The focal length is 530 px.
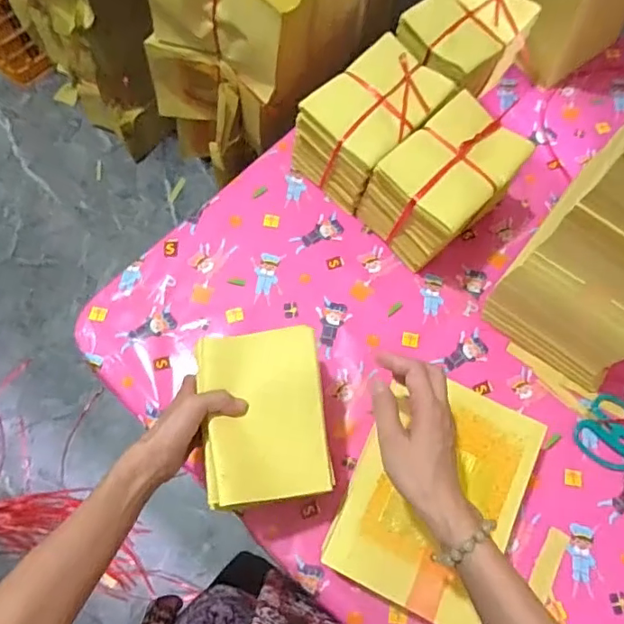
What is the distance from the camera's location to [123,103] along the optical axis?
4.788 feet

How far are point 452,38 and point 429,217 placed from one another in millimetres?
267

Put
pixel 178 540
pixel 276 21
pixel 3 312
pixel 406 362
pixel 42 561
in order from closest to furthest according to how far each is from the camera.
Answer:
pixel 42 561 → pixel 406 362 → pixel 276 21 → pixel 178 540 → pixel 3 312

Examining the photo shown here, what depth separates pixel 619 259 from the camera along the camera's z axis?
1.650ft

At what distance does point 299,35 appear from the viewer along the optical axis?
2.499 ft

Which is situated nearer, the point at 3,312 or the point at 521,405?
the point at 521,405

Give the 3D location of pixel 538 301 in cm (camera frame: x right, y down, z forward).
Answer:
(25.6, -1.2, 60.1)

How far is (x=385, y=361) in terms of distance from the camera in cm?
48.8

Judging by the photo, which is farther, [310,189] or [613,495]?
[310,189]

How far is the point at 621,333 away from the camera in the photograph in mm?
559

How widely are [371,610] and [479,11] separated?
757 millimetres

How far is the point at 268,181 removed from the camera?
2.476 ft

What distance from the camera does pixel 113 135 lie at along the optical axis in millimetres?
1617

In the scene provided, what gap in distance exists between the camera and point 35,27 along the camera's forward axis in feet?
4.78

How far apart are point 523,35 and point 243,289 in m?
0.52

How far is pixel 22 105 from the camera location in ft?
5.32

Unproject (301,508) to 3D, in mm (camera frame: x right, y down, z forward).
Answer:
(-12, 222, 602)

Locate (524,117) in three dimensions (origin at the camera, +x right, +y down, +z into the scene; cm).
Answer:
(32.4, -29.7, 81.2)

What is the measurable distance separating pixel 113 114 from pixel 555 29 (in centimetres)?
118.0

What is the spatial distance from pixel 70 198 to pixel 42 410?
0.61 metres

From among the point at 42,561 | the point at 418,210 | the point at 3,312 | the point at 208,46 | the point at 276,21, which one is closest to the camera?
the point at 42,561

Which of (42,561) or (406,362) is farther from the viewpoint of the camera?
(406,362)

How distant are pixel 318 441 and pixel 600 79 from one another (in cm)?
73.6
